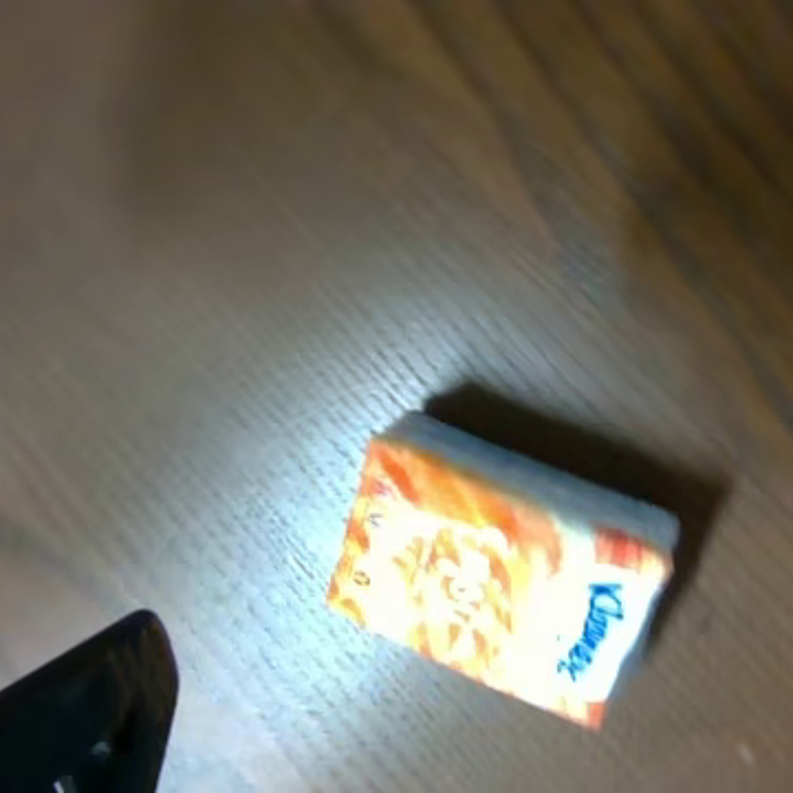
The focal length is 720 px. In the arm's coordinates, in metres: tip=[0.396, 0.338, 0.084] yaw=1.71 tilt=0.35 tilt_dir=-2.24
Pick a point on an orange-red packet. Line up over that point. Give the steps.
Orange-red packet: at (503, 569)
Spot straight below the gripper: (586, 487)
Gap right in the image ~ -0.017 m
Gap up in the image ~ -0.017 m
Image right, in the arm's axes = (cos(yaw), sin(yaw)) = (cos(1.71), sin(1.71)) = (-0.139, 0.990)
Image up, in the arm's axes = (-sin(yaw), cos(yaw)) = (-0.990, -0.139)
Move = gap right * image right + gap up * image up = -0.017 * (-0.139, 0.990) + (-0.017) * (-0.990, -0.139) = (0.019, -0.014) m
Goal = tip + move = (0.396, 0.338) + (0.019, -0.014) = (0.415, 0.324) m
Length of the move = sqrt(0.019**2 + (-0.014)**2) = 0.024 m
Lined up before moving (within 0.02 m)? 0.024 >= 0.02, so no
